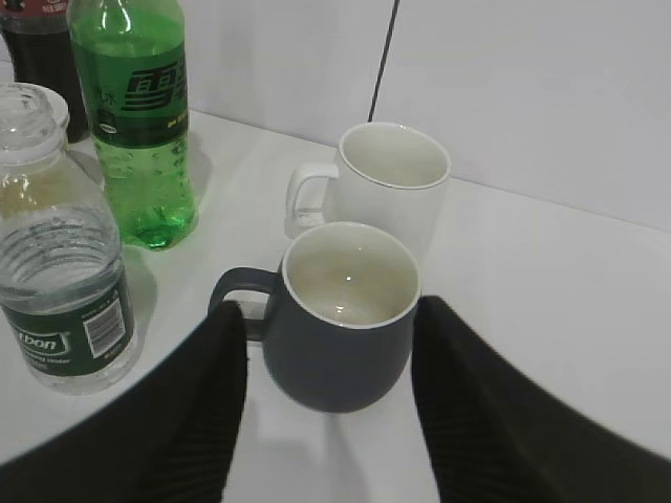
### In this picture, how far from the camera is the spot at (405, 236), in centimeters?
34.9 centimeters

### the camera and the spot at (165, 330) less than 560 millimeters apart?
yes

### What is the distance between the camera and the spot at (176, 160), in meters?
0.328 meters

